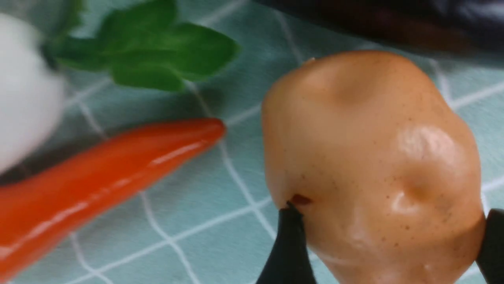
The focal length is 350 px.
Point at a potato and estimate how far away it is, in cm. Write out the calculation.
Pixel: (370, 150)
Opposite edges: (265, 167), (480, 167)
Size in the image = 480 − 265 = 215 px
True size ≈ 6.3 cm
Depth = focal length × true size / size in the image = 350 × 6.3 / 215 = 10.3 cm
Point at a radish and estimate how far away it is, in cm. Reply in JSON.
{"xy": [23, 102], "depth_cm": 12.5}
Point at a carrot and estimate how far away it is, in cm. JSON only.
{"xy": [98, 173], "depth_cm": 14.3}
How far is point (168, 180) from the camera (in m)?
0.16
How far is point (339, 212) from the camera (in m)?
0.10
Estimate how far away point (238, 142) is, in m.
0.15
